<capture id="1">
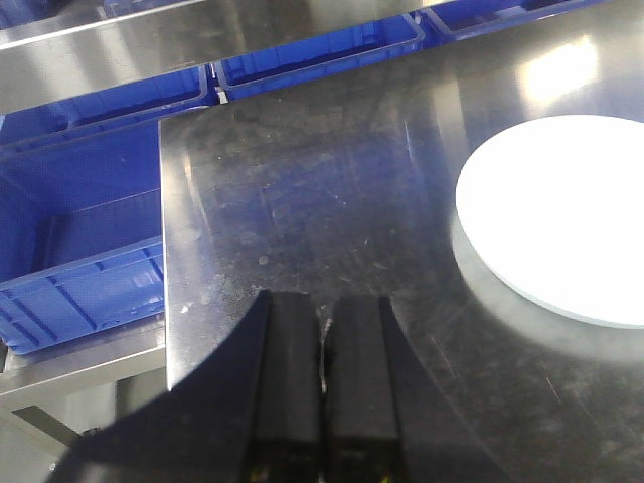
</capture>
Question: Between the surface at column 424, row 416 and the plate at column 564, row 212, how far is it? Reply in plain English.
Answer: Around 318 mm.

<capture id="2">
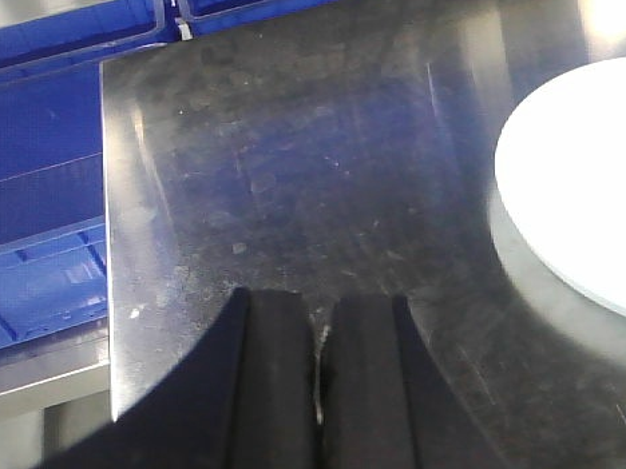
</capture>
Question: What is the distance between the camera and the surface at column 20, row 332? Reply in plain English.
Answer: I'd estimate 818 mm.

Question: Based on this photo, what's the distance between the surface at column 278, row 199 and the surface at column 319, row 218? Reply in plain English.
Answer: ~29 mm

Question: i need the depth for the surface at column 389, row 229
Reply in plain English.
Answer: About 366 mm.

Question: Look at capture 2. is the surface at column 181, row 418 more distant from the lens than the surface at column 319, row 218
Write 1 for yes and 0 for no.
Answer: 0

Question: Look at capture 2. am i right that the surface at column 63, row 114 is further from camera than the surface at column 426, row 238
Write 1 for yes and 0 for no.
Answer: 1

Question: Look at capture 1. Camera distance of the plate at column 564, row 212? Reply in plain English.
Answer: It's 348 mm away.

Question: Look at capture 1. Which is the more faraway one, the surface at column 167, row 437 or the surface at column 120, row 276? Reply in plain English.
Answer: The surface at column 120, row 276 is farther.

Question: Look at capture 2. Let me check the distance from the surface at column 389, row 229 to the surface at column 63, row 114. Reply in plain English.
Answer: The distance is about 737 mm.

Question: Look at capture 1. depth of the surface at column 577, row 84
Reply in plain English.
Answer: 430 mm.

